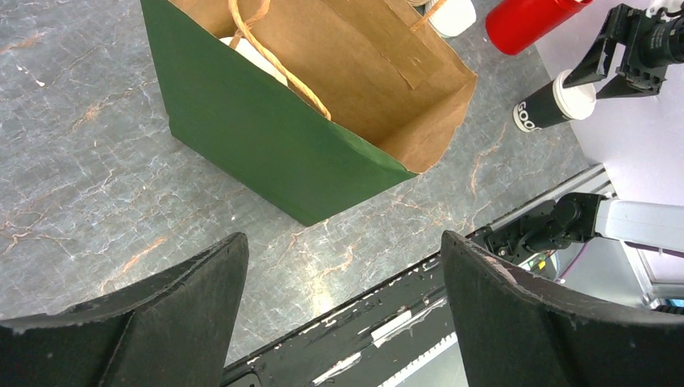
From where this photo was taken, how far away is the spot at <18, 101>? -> 37.5 cm
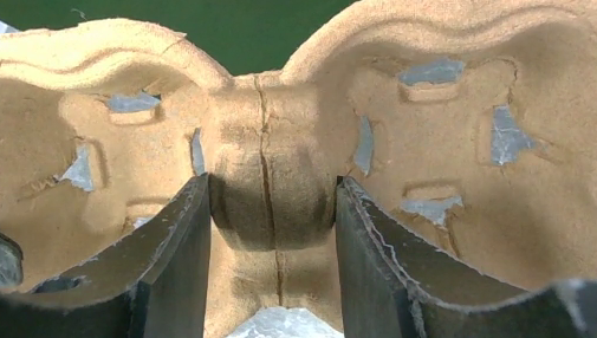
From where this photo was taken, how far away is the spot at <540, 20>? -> 13.0 cm
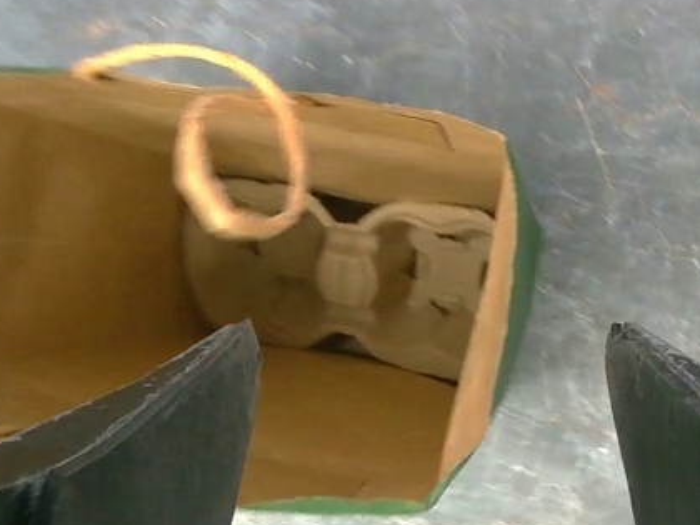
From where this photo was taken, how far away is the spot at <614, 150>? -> 43.9 cm
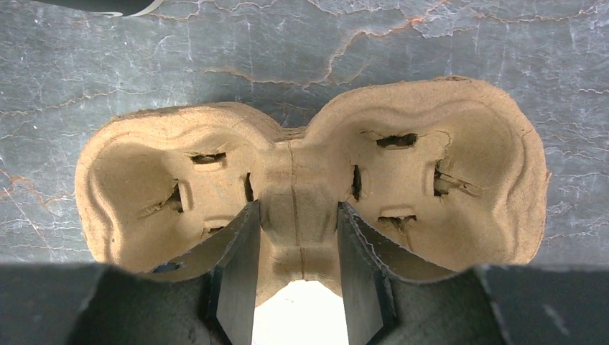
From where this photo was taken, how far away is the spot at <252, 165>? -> 17.1 cm
